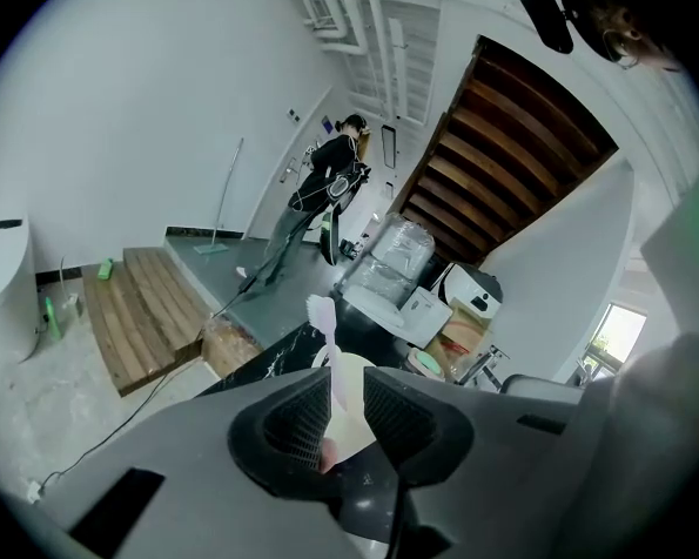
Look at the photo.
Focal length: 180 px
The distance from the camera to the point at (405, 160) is 11.2 ft.
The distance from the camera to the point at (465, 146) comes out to 4.4 ft.
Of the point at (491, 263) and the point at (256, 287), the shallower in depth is the point at (256, 287).
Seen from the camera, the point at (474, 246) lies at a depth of 7.2 ft.
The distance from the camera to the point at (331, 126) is 6.7 ft.
